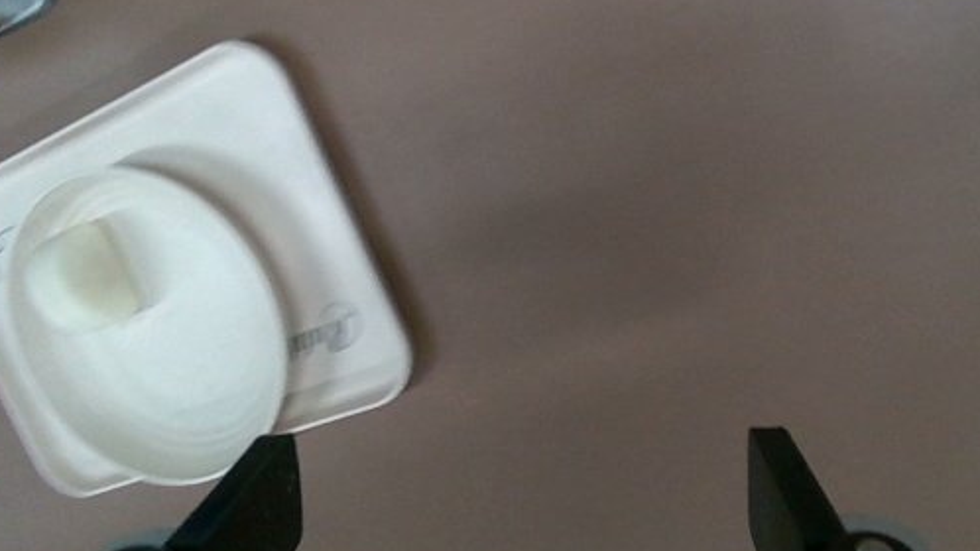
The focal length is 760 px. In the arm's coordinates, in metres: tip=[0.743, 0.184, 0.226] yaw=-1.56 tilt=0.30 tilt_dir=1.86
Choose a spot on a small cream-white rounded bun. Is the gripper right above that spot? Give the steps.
Small cream-white rounded bun: at (79, 280)
Spot straight below the gripper: (678, 199)
Error right in the picture ≈ -0.356 m
Error up in the picture ≈ -0.061 m
Picture right, in the arm's axes = (cos(yaw), sin(yaw)) = (cos(-1.56), sin(-1.56)) = (0.011, -1.000)
Picture up, in the arm's axes = (-sin(yaw), cos(yaw)) = (1.000, 0.011)
Move = error right × picture right + error up × picture up = -0.356 × (0.011, -1.000) + (-0.061) × (1.000, 0.011) = (-0.065, 0.355) m
New position = tip + move = (0.743, 0.184) + (-0.065, 0.355) = (0.678, 0.539) m
Length of the move = √((-0.065)² + 0.355²) = 0.361 m
Lined up (within 0.02 m)? 0.361 ≥ 0.02, so no
